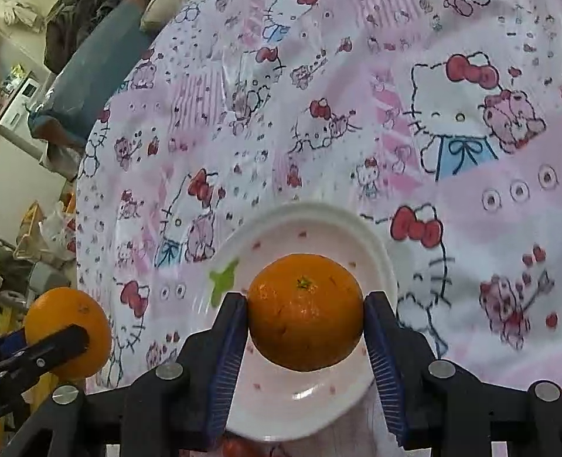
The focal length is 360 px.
The spot at (474, 219) is at a depth of 22.5 cm.
From the viewpoint of this photo, the spot at (415, 374) is 7.5 cm away.
Of the pair the spot at (213, 9) and the spot at (130, 363), the one farther out is the spot at (213, 9).
In terms of distance to the camera, between the spot at (260, 138) and the spot at (534, 380) the larger belongs to the spot at (260, 138).
The estimated distance from the spot at (534, 380) to the spot at (130, 363) is 37.5 cm.
